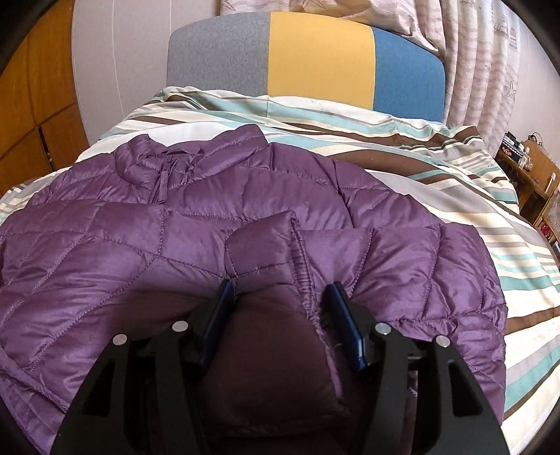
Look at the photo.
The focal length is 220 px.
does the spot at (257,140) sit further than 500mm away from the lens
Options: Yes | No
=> No
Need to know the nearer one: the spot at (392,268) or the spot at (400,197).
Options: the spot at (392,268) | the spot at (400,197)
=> the spot at (392,268)
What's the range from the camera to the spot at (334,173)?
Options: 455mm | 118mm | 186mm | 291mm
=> 186mm
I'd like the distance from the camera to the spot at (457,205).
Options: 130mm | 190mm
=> 190mm
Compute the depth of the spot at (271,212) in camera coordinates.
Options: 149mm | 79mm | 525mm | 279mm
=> 149mm
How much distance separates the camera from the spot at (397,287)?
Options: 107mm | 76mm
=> 107mm
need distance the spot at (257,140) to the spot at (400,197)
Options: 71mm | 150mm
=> 150mm
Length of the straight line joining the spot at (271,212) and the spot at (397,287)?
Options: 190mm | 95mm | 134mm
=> 95mm
